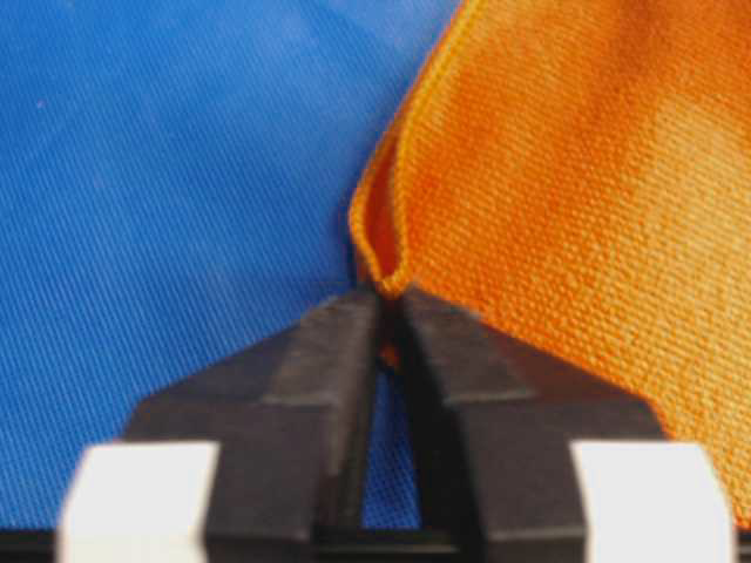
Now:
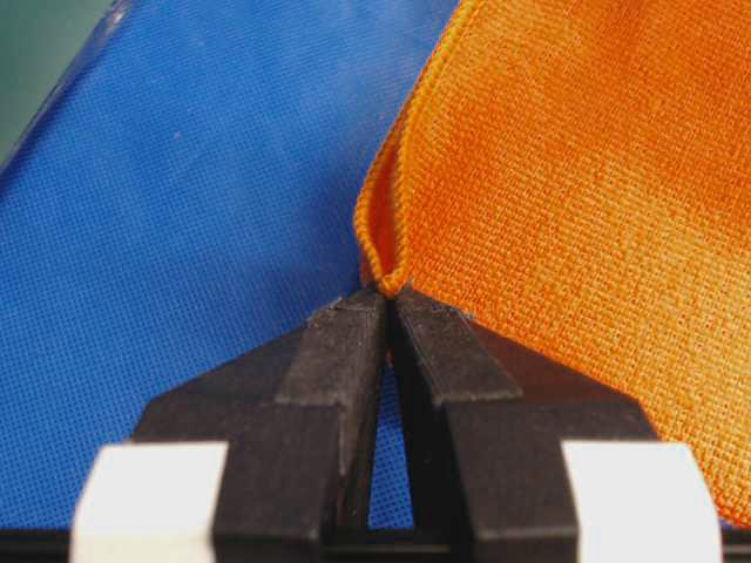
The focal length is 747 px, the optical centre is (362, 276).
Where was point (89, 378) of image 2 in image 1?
out of view
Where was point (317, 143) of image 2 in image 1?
[192, 113]
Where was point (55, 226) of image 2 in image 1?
out of view
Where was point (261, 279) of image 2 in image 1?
[128, 262]
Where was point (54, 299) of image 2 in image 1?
out of view
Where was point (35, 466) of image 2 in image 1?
out of view
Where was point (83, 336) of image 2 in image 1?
out of view
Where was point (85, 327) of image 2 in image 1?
out of view
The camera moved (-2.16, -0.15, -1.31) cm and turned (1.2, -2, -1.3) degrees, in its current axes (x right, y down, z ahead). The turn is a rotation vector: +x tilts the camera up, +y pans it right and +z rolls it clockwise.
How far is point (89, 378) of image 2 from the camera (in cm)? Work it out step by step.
In image 1: out of view, so can't triangulate
Depth ≈ 17.7 cm
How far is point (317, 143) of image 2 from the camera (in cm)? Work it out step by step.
In image 1: (192, 113)
Lens distortion: small
With the camera's turn undone = (192, 113) rotated by (-1.2, 2, 1.3) degrees = (223, 127)
Disparity in x = 223 − 317 = -94 px
Pixels from centre = 223 − 362 = -139 px
Depth = (focal length × move right − pixels from centre × move ahead) ÷ disparity = (747 × (-2.16) − (-139) × (-1.31)) ÷ (-94) = (-1613.52 − 182.09) ÷ (-94) = -1795.61 ÷ (-94) = 19.1 cm
